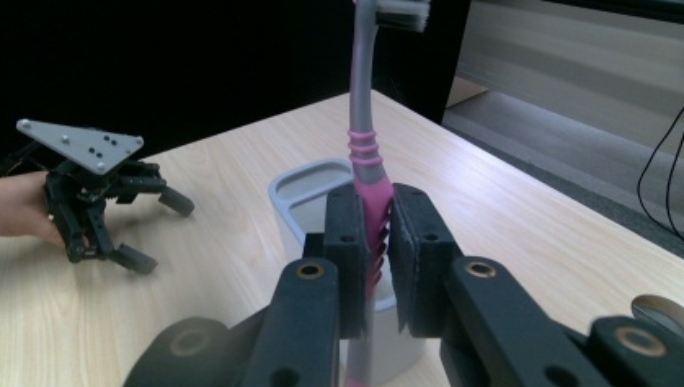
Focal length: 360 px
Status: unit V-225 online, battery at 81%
Question: Find the distance between the surface at 668,15 and the camera. [mm] Format: JSON
Answer: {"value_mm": 724}

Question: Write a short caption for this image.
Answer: Gripper holding a toothbrush above a holder

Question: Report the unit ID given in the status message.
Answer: V-225

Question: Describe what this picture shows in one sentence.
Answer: A black robotic gripper holds a pink and grey toothbrush upright over a pale holder on a light wooden table, while a hand holds another gripper-like device at the left.

Question: What is the distance between the camera and the surface at 475,22? [mm] Format: JSON
Answer: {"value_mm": 1455}

Question: Please identify which of the holder cup at 299,191 and the toothbrush at 363,151 is nearest the camera. Format: JSON
Answer: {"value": "toothbrush"}

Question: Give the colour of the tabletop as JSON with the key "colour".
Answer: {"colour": "light wood"}

